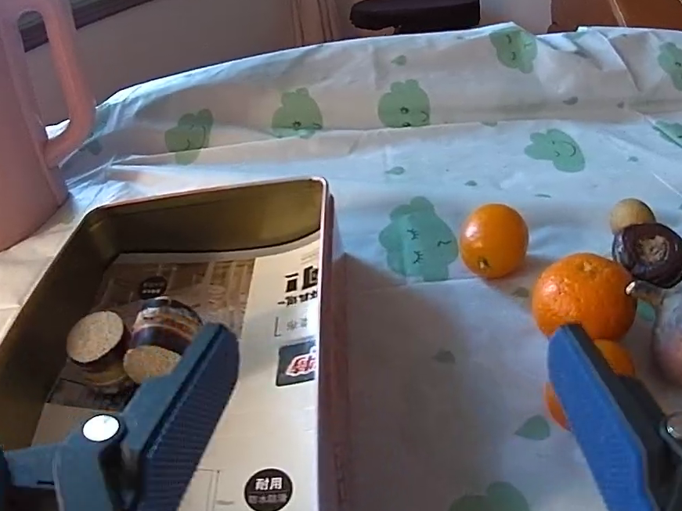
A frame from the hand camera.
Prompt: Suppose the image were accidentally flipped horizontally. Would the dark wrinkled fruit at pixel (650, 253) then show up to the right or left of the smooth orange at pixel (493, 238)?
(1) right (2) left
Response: (2) left

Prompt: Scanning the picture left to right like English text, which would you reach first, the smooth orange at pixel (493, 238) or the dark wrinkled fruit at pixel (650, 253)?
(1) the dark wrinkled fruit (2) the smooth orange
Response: (2) the smooth orange

